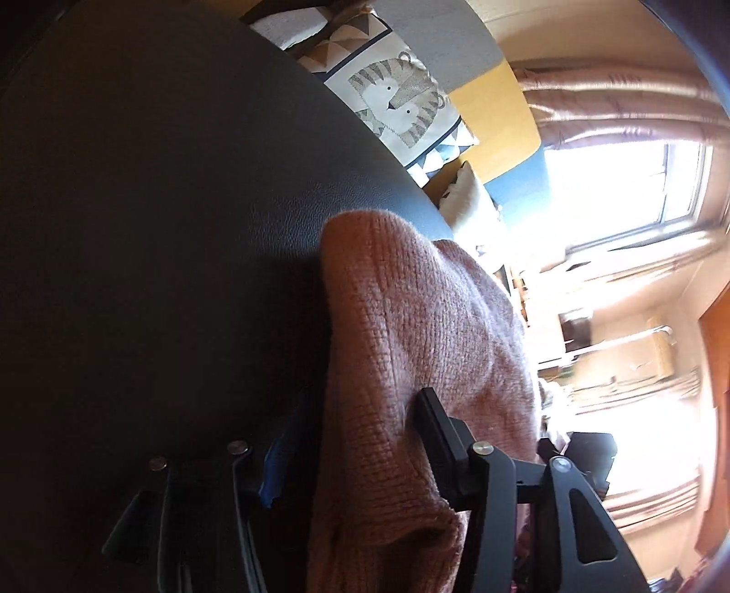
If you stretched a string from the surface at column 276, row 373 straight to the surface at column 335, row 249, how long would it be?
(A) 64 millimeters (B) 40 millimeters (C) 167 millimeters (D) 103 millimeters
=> (A)
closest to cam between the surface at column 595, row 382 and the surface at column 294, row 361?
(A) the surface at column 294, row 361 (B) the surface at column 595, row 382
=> (A)
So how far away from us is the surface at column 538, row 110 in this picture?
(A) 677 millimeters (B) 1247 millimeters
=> (A)
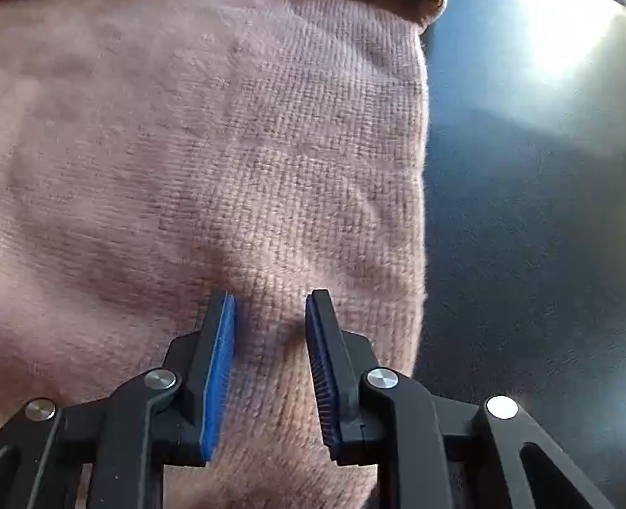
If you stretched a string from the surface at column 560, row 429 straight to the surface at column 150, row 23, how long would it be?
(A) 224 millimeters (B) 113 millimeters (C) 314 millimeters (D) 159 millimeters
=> (C)
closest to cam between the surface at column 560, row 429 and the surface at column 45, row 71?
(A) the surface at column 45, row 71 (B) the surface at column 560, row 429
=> (B)
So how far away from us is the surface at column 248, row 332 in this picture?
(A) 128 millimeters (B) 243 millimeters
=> (A)
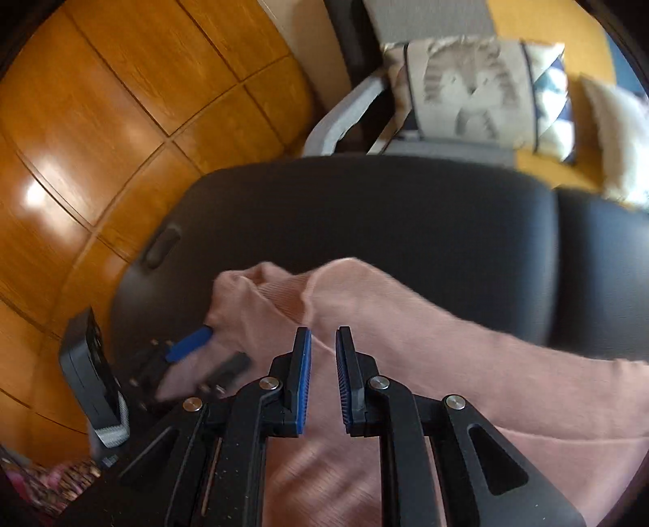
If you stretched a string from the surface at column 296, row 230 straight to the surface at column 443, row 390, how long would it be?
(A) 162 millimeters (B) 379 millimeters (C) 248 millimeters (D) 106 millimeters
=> (C)
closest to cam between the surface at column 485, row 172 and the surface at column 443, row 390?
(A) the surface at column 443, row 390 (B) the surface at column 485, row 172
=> (A)
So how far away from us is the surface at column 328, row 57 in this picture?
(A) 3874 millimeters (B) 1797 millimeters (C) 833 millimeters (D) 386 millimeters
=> (C)
